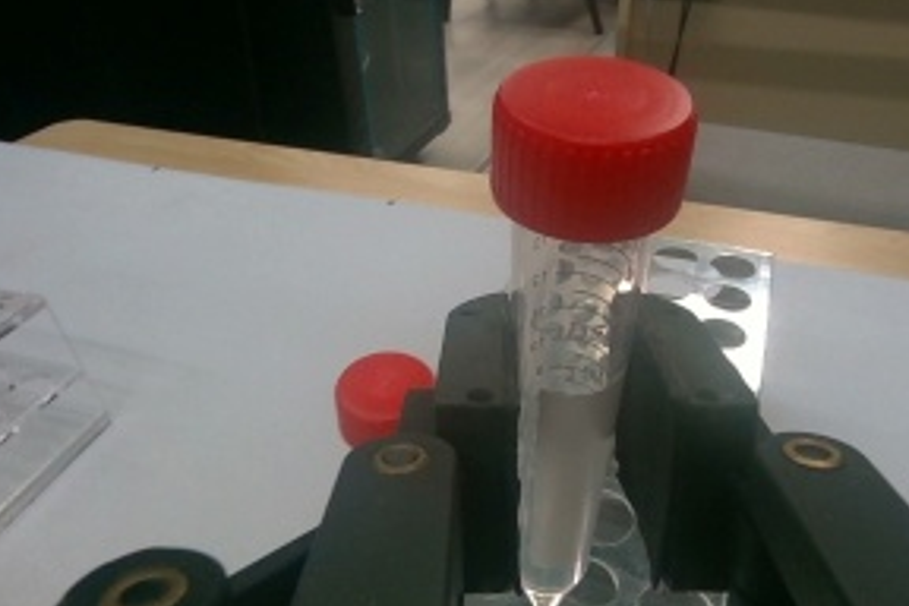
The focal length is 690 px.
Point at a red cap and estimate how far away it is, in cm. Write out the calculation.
Location: (377, 383)
Opposite edges: (343, 435), (405, 355)
Apparent size = sqrt((405 - 343)**2 + (435 - 355)**2) = 101 px
Physical size ~ 2.1 cm
Depth = focal length * physical size / apparent size = 690 * 2.1 / 101 = 14.3 cm
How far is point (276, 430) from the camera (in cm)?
31.5
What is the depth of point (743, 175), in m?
2.069
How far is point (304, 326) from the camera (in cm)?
37.4
